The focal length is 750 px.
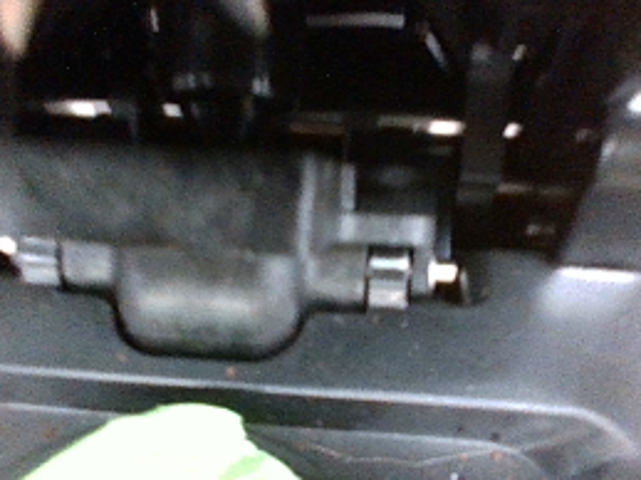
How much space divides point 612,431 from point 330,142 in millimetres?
51

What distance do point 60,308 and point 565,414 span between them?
0.061m

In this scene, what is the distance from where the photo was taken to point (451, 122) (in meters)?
0.102

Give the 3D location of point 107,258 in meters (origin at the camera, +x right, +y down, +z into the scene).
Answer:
(-0.026, 0.002, 0.093)

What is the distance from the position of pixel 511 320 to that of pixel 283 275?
27 mm

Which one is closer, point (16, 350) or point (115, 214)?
point (115, 214)

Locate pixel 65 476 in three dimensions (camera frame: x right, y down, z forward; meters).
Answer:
(-0.028, 0.026, 0.084)

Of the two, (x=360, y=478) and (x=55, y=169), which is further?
(x=360, y=478)

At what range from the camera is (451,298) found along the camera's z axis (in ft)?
0.306

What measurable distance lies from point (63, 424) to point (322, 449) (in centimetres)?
3.3

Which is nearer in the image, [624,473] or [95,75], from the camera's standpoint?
[624,473]

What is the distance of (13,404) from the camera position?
9.9 cm

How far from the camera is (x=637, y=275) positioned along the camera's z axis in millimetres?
90

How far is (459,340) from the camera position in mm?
89

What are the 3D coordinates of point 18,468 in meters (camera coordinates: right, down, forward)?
(-0.036, 0.027, 0.092)

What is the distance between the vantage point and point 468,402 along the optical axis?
0.086m

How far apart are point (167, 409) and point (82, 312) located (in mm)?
17

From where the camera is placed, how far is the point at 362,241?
8.3cm

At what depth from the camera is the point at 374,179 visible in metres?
0.093

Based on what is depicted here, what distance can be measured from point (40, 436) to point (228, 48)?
0.177 feet

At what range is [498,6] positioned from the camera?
93mm
